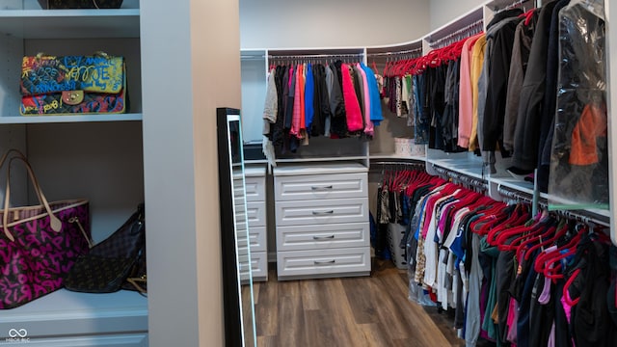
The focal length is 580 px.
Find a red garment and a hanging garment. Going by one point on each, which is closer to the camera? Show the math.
Red garment: at (351, 101), depth ≈ 438.3 cm
Hanging garment: at (497, 92), depth ≈ 278.6 cm
Compare the depths: 278.6 < 438.3
Closer: hanging garment
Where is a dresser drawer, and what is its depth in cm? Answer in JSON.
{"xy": [323, 262], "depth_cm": 448.6}
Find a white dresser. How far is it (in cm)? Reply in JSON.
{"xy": [322, 221], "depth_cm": 448.2}
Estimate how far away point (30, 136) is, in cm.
228.6
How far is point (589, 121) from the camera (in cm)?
227.2
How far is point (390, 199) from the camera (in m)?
4.683
